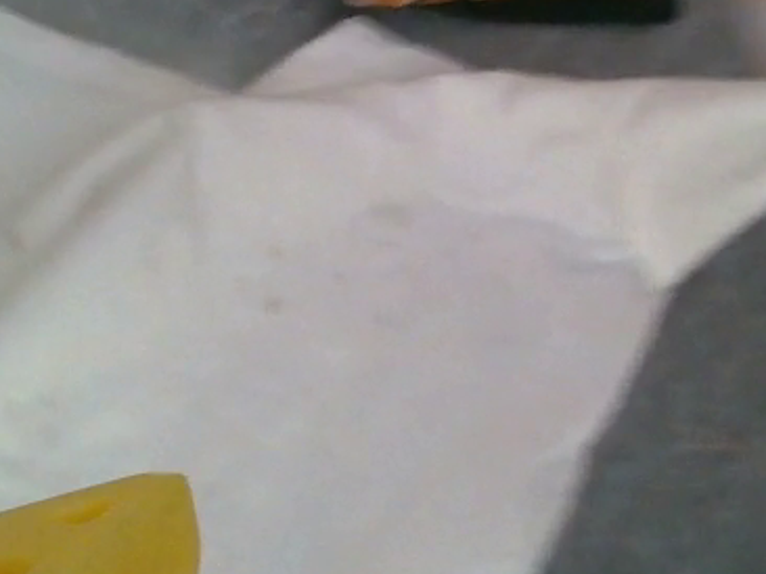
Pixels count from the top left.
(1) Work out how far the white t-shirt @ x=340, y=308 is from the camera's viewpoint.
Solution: 0.396 m
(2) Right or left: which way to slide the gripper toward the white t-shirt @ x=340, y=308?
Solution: Left
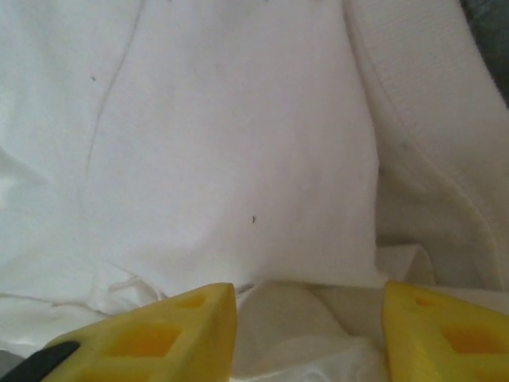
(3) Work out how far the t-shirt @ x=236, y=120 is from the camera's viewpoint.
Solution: 0.114 m
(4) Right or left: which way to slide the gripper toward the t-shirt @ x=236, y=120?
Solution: Left
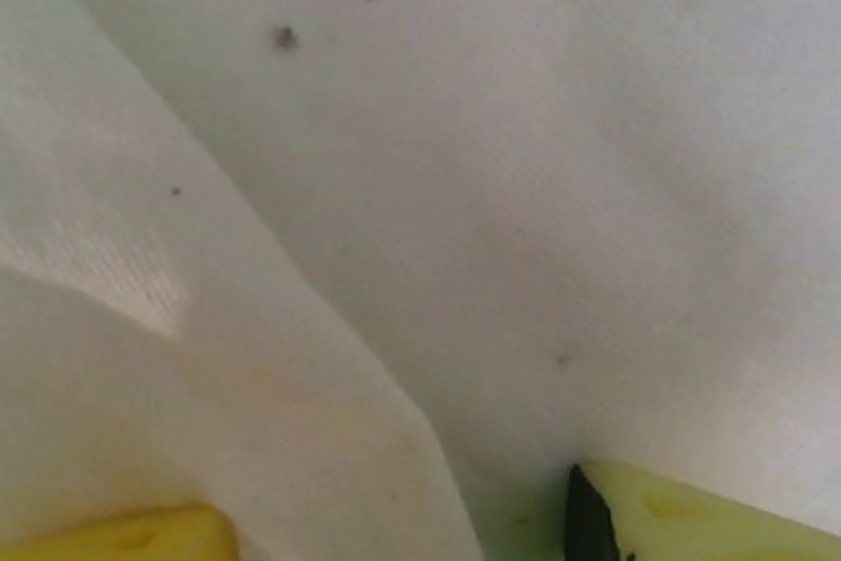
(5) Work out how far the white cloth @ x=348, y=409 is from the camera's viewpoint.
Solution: 0.083 m
